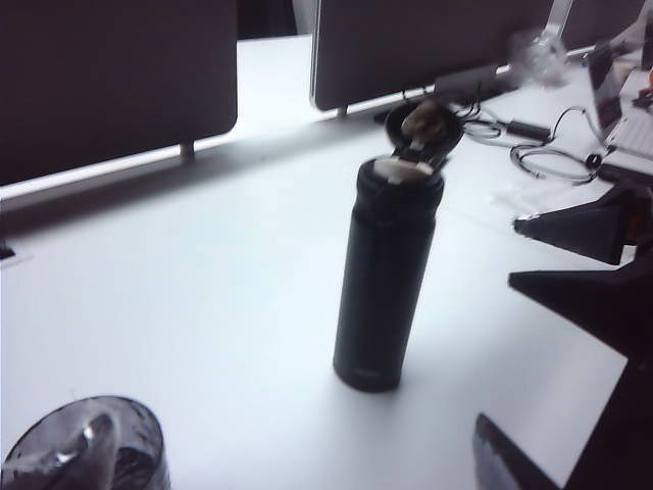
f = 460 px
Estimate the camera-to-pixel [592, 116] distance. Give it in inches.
42.5
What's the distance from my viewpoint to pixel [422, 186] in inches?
12.1
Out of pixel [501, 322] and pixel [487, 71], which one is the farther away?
pixel [487, 71]
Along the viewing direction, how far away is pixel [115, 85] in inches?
25.4
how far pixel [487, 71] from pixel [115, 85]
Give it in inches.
44.8
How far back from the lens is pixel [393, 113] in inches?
14.8
